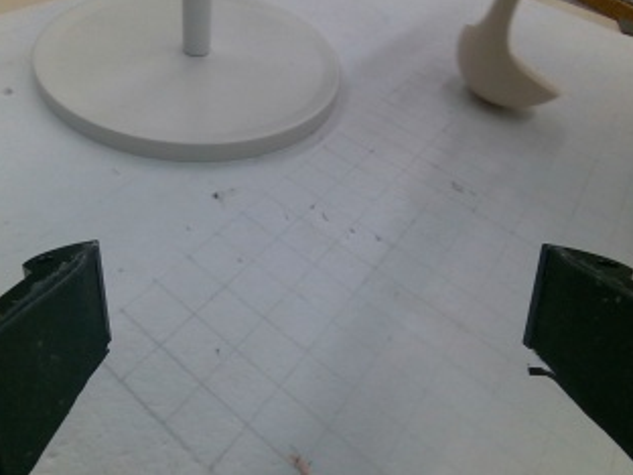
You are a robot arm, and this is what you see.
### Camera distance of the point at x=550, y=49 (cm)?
Estimated at 47.1 centimetres.

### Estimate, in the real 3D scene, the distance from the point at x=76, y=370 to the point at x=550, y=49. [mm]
roughly 530 millimetres

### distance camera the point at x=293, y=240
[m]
The depth is 0.226 metres.

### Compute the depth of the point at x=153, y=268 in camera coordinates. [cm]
19.7 centimetres, roughly.

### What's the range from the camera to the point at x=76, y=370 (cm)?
7.7 centimetres from the camera.

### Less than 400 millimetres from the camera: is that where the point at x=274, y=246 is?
yes

